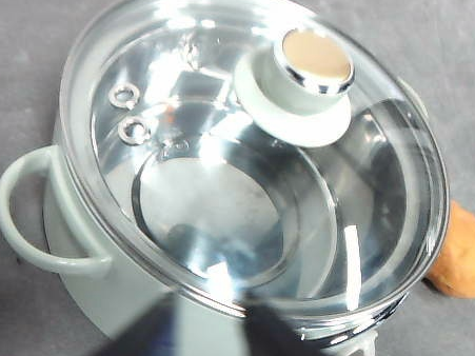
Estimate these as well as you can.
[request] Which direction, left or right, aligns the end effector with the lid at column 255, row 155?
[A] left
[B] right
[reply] B
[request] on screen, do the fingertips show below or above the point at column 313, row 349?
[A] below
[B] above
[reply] B
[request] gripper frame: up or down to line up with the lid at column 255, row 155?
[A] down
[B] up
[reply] A
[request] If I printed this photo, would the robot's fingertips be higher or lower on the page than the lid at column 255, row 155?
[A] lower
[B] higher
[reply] A
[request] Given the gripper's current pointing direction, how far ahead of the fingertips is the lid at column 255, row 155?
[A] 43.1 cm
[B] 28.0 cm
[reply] B
